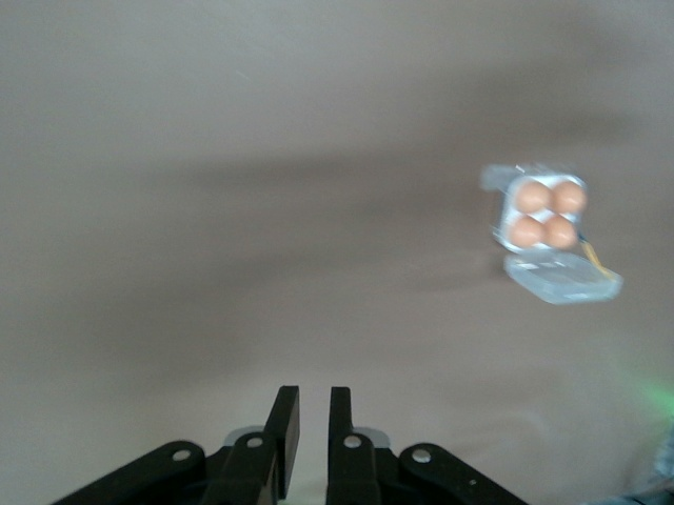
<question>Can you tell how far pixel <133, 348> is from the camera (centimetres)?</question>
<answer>52.5 cm.</answer>
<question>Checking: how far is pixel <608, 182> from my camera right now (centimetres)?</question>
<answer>56.2 cm.</answer>
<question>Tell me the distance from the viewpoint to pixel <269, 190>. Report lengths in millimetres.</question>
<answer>476 mm.</answer>
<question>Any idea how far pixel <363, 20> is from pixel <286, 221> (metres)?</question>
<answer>0.234 m.</answer>
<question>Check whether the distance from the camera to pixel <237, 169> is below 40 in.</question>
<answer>Yes.</answer>
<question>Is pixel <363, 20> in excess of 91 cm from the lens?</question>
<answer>No.</answer>
